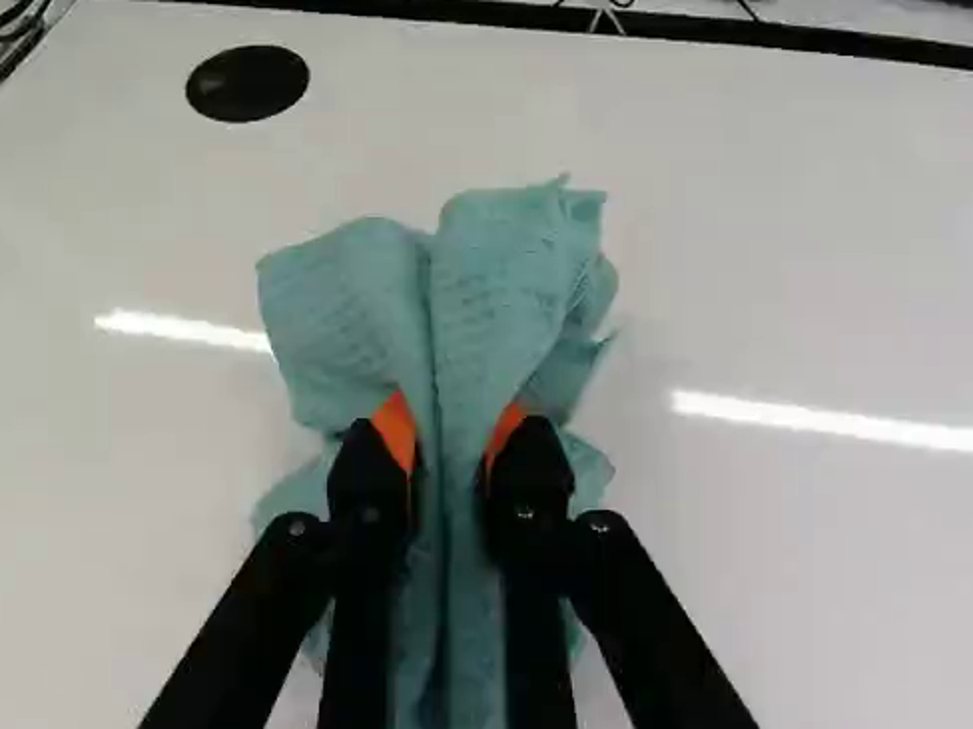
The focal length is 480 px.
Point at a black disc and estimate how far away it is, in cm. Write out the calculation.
Pixel: (256, 82)
Edges: (188, 84), (308, 84)
Size in pixels = 308 - 188 = 120 px
Physical size ≈ 8.7 cm
Depth = focal length · physical size / size in pixels = 480 · 8.7 / 120 = 34.8 cm
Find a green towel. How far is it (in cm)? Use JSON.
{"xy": [477, 315], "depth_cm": 15.5}
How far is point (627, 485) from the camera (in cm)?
21.4
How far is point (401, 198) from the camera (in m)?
0.293
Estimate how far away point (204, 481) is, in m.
0.208
